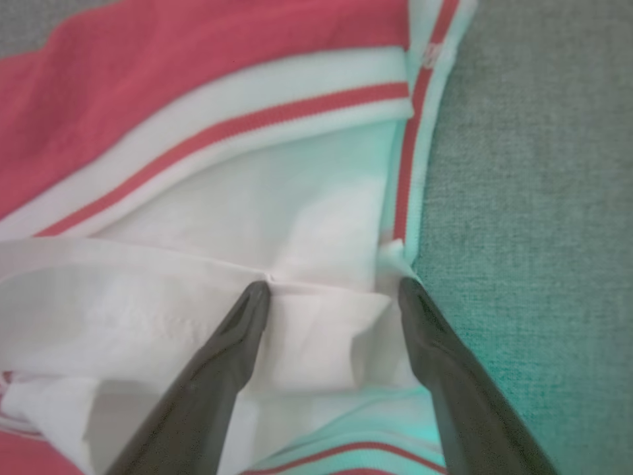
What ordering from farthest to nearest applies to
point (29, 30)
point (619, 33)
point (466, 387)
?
1. point (29, 30)
2. point (619, 33)
3. point (466, 387)

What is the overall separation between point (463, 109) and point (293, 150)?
49mm

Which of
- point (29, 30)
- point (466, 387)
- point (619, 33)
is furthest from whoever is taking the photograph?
point (29, 30)

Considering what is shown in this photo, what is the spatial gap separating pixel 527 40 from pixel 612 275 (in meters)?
0.070

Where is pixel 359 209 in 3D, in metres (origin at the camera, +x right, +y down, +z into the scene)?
(0.012, -0.008, 0.095)

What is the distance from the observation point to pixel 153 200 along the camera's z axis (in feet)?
0.339

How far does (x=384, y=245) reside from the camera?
0.095 m

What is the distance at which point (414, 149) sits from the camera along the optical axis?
92 mm

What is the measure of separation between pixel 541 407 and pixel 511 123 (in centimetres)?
8.6

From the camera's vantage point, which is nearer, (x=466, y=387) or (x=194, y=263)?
(x=466, y=387)

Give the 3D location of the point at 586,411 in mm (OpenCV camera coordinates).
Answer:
(85, 54, 92)

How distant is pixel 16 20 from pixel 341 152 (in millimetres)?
120

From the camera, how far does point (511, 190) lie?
0.091 meters

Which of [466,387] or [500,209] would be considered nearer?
[466,387]

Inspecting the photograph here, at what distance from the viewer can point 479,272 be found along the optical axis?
94 millimetres

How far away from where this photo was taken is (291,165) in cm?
9.5

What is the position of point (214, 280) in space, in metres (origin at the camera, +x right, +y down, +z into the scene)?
(-0.032, 0.014, 0.104)

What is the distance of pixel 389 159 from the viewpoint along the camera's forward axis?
93 mm

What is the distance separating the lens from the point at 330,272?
97mm

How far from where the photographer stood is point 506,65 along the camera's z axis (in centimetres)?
9.0

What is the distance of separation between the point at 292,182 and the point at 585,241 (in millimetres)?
86
